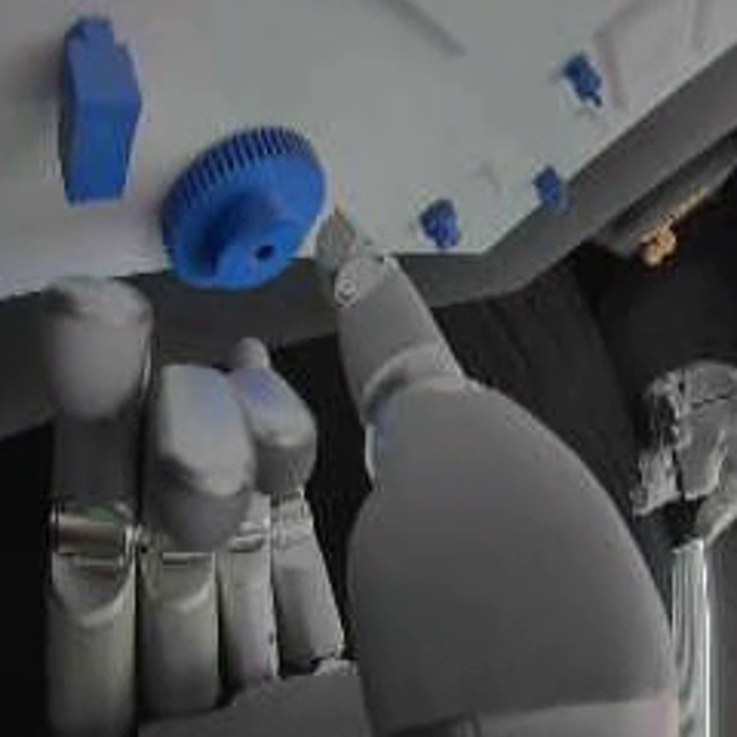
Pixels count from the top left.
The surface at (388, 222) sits 23 centimeters from the camera.
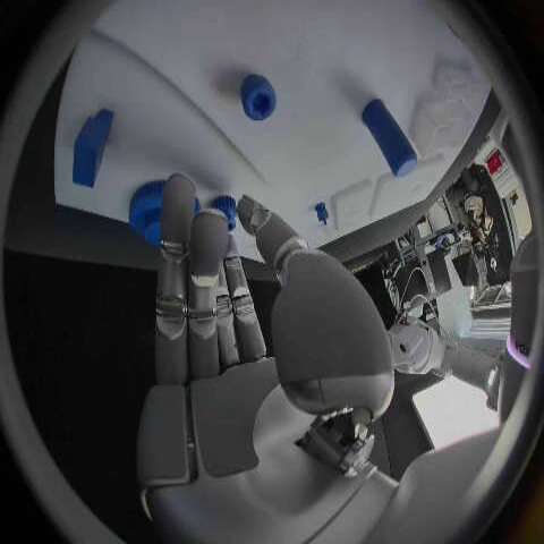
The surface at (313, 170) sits 11 centimeters from the camera.
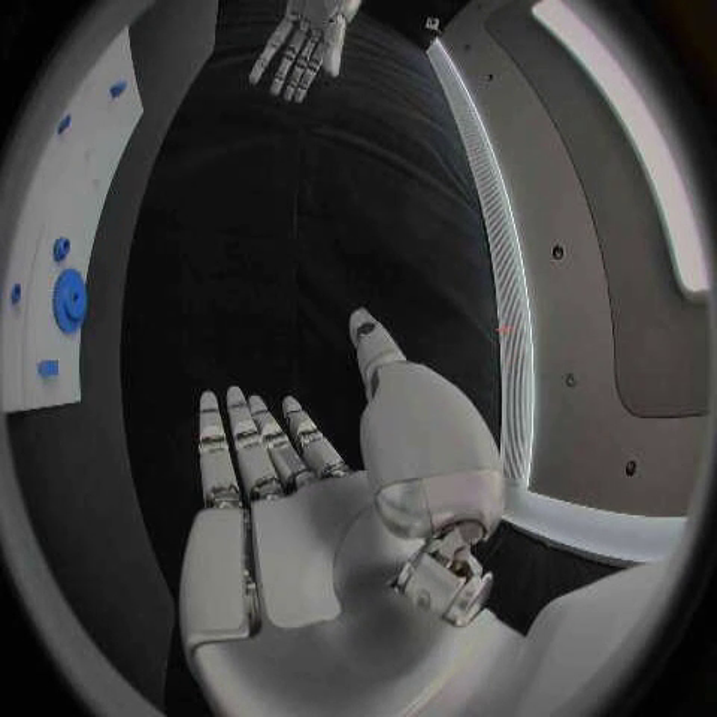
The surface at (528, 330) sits 82 centimeters from the camera.
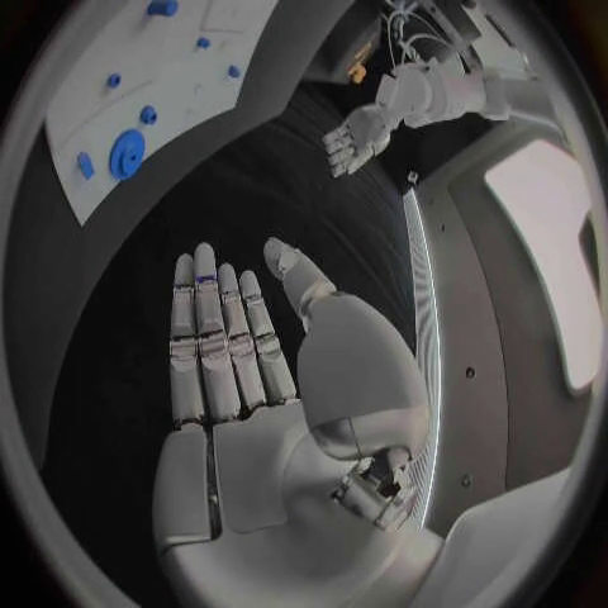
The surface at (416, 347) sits 115 centimeters from the camera.
